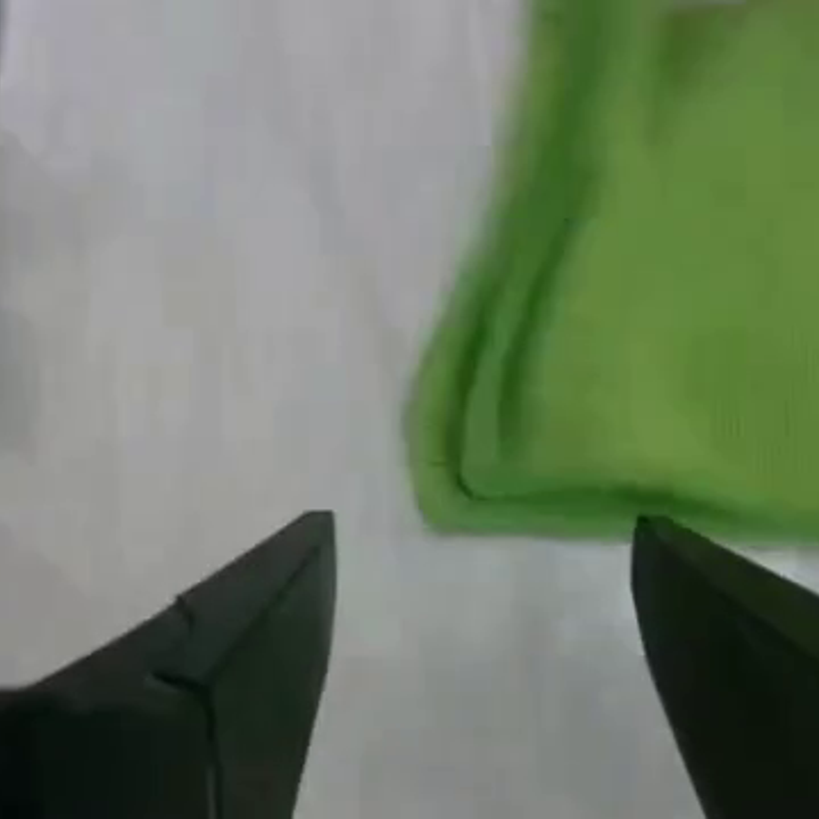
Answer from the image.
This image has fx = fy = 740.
Question: How far must the arm move sideways so the gripper is aligned with the cloth located at column 790, row 333? A rough figure will do.
Answer: Right 3in

Question: What's the approach-axis offset to the cloth located at column 790, row 333 from the fingertips? A rough figure will do.
Answer: 3in

